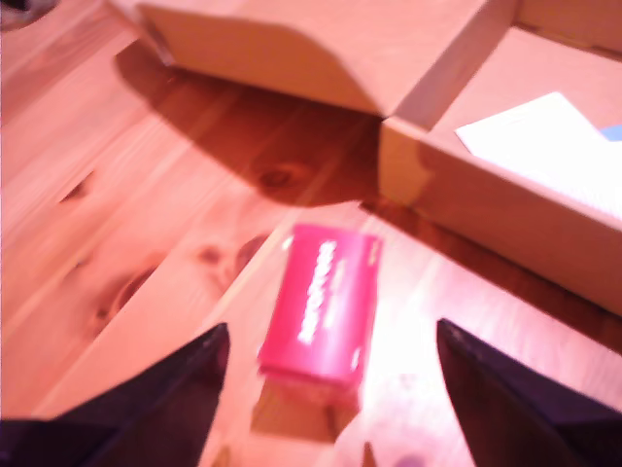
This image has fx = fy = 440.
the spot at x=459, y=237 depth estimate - 0.265 metres
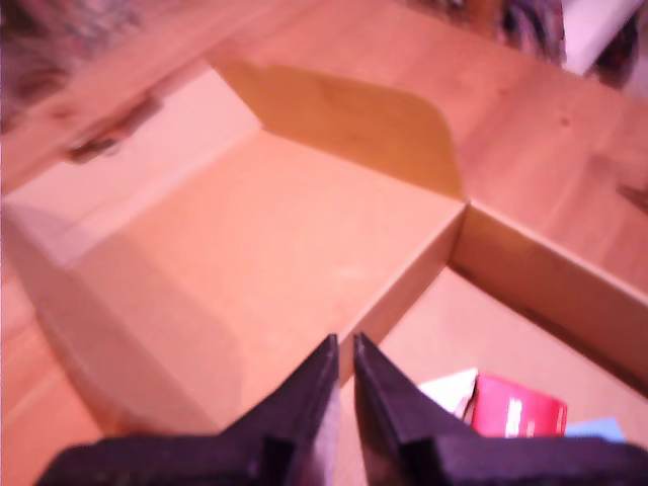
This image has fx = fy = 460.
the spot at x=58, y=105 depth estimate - 0.451 metres
